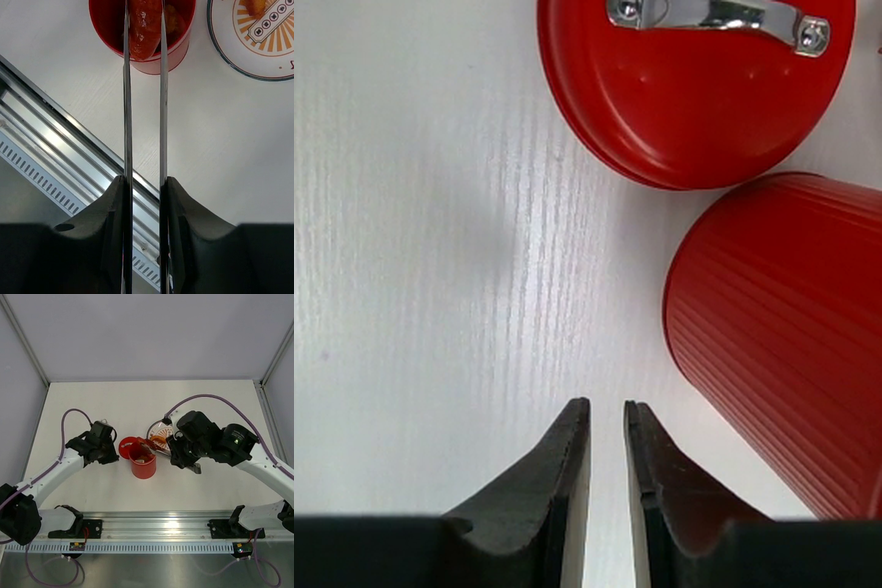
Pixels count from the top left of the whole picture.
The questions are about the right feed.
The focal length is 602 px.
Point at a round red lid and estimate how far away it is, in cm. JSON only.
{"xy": [694, 105], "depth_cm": 19.5}
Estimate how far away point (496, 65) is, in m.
0.19
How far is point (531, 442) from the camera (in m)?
0.25
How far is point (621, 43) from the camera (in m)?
0.18
